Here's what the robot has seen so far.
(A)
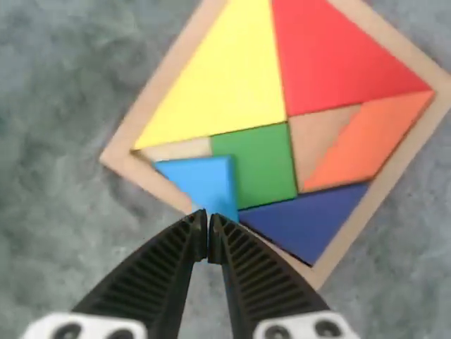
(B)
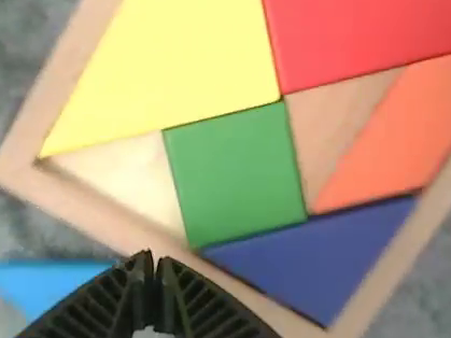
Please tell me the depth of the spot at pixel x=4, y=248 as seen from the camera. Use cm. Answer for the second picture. ~14.5 centimetres
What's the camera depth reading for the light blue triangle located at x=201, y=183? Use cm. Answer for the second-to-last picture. ~15.0 centimetres
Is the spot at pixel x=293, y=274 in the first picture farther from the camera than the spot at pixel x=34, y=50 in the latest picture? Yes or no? no
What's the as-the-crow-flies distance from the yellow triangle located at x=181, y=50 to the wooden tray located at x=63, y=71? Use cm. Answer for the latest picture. ~3.4 centimetres
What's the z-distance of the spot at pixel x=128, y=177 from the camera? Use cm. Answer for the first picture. ~15.0 centimetres
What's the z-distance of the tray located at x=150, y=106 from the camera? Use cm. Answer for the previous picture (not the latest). ~14.6 centimetres
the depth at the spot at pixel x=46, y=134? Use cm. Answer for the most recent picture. ~13.7 centimetres
